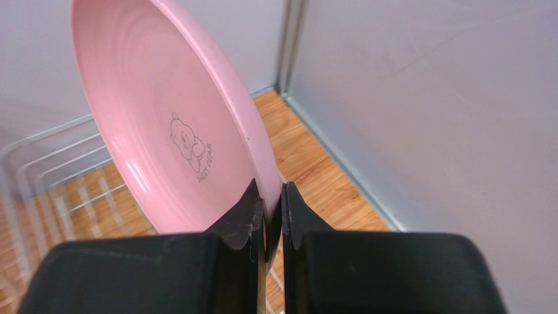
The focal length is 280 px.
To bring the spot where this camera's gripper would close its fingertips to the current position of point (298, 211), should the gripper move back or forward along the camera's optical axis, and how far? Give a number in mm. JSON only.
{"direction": "back", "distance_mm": 48}

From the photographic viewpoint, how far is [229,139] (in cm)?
15.0

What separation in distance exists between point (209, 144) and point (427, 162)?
360 millimetres

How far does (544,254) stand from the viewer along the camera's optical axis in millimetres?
334

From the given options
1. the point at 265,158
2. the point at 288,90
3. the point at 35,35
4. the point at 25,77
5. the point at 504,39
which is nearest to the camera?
the point at 265,158

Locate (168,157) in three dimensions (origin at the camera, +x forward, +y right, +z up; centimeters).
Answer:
(21.8, -8.3, -0.1)

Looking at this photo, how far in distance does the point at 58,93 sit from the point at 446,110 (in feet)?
1.656

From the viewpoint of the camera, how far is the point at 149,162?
236mm

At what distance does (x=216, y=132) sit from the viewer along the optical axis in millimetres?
158

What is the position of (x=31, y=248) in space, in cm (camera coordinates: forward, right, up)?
(38.0, -33.4, -12.6)

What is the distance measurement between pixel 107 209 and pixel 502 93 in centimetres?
55.6

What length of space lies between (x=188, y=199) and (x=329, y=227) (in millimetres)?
160

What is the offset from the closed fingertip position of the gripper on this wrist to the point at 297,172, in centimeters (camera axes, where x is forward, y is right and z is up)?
(36.7, 4.2, -1.4)

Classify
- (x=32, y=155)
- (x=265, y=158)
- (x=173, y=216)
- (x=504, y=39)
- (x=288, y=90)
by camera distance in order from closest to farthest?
(x=265, y=158)
(x=173, y=216)
(x=504, y=39)
(x=32, y=155)
(x=288, y=90)

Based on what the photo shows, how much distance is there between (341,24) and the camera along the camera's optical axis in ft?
1.433

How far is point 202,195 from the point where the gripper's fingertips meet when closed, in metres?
0.075

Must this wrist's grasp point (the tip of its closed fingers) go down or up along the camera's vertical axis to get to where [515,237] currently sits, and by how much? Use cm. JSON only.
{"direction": "down", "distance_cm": 8.5}

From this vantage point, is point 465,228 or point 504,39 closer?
point 504,39

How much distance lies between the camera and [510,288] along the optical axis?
15.26 inches

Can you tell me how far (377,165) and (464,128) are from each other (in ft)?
0.563

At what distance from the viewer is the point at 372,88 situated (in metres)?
0.440

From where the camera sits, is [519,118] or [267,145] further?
[519,118]

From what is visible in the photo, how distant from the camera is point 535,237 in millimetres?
334

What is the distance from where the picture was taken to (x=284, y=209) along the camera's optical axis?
0.106 metres

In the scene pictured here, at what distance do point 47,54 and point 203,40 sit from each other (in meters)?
0.333

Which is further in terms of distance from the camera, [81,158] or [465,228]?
[81,158]

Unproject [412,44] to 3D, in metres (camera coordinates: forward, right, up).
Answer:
(0.356, 0.175, 0.143)
